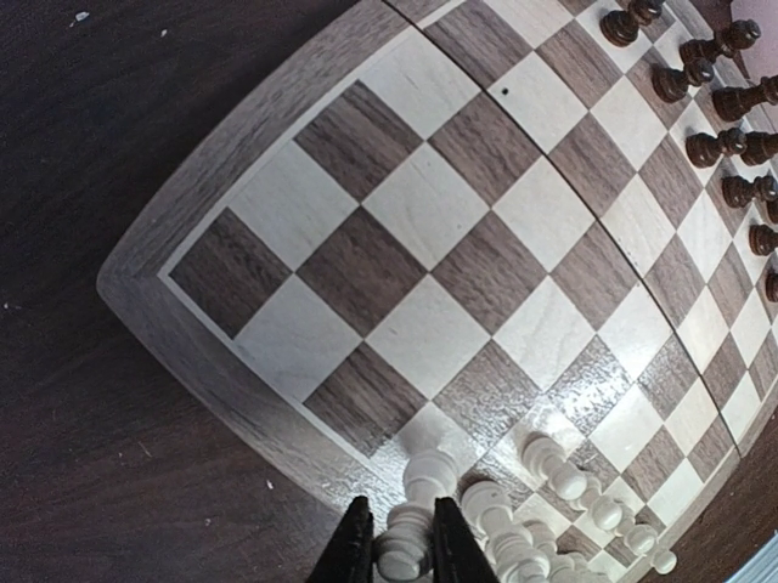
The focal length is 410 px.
Per the end effector's camera, does it need to go up or down to point at the pawn @ (671, 81)?
A) down
B) up
Answer: B)
How much farther forward along the gripper's pointing direction is the pawn @ (671, 81) than the fingertips?
A) 33.4 cm
B) 9.0 cm
C) 17.3 cm
Answer: B)
Would you say the pawn @ (671, 81) is left or right of the gripper?
A) right
B) left
Answer: A)
